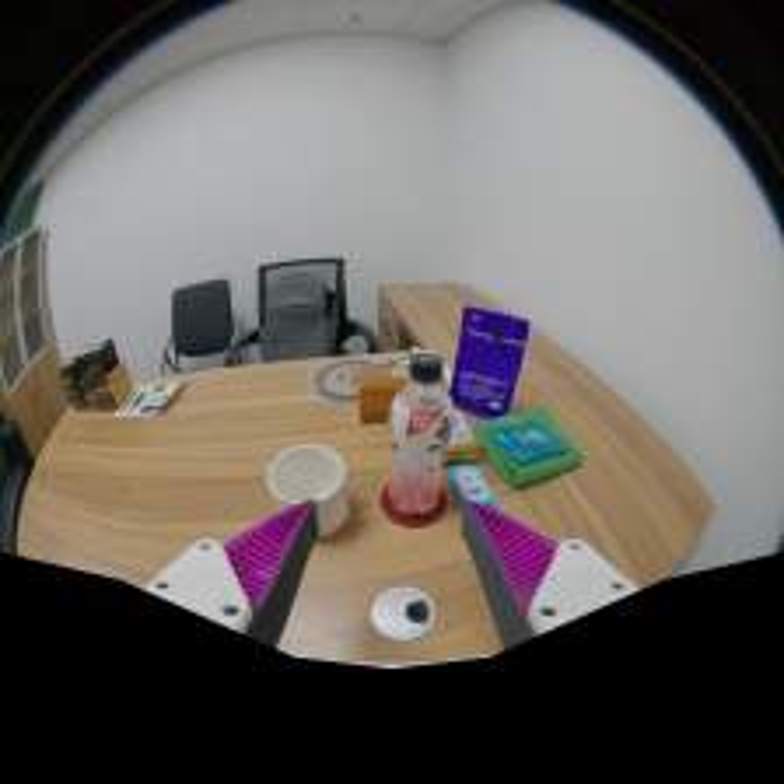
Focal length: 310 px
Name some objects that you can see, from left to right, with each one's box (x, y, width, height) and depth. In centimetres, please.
magazine: [116, 382, 70, 34], 56.6 cm
black office chair: [161, 280, 73, 94], 133.7 cm
black office chair: [228, 259, 150, 109], 123.5 cm
white mug: [266, 444, 84, 92], 36.3 cm
black and brown box: [354, 364, 56, 60], 50.7 cm
small white round lid: [371, 588, 63, 52], 26.0 cm
dark red coaster: [382, 486, 66, 42], 37.8 cm
plastic drink bottle: [388, 354, 64, 160], 28.6 cm
blue and white packet: [448, 466, 46, 42], 40.6 cm
purple pouch: [452, 308, 76, 112], 51.7 cm
green cloth: [476, 410, 105, 76], 40.6 cm
teal packet: [486, 420, 84, 46], 45.0 cm

